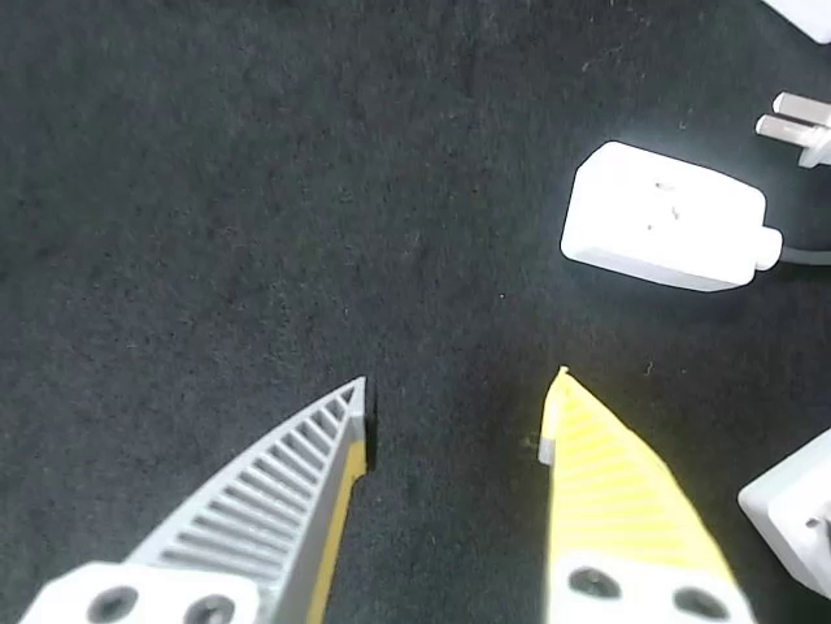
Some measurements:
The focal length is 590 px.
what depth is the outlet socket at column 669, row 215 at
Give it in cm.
I'd estimate 15.5 cm.

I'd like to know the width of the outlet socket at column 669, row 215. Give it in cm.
Probably around 3.3 cm.

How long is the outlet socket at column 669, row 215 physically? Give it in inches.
close to 2.3 in

